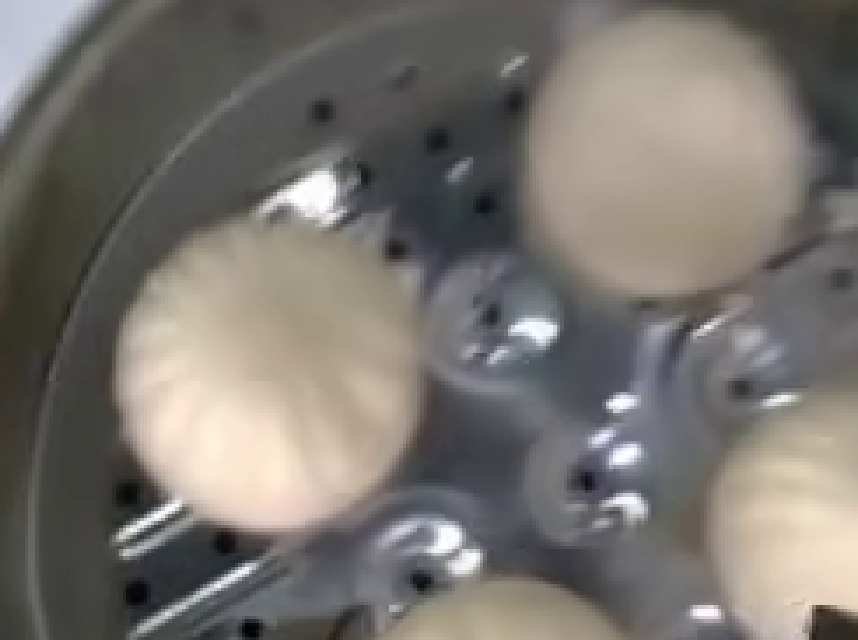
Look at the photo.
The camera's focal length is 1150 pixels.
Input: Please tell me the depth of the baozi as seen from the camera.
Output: 26.2 centimetres
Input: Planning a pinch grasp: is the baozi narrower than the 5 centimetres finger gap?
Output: No
